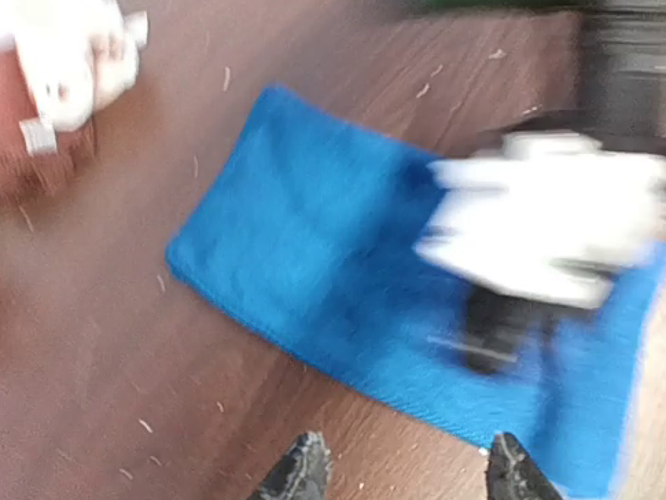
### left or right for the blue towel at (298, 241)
Left.

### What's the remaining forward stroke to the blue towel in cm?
17.1 centimetres.

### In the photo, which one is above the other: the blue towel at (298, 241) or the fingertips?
The blue towel at (298, 241).

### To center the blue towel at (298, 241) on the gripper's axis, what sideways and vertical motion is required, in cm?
6.2 centimetres to the left; 3.4 centimetres down.

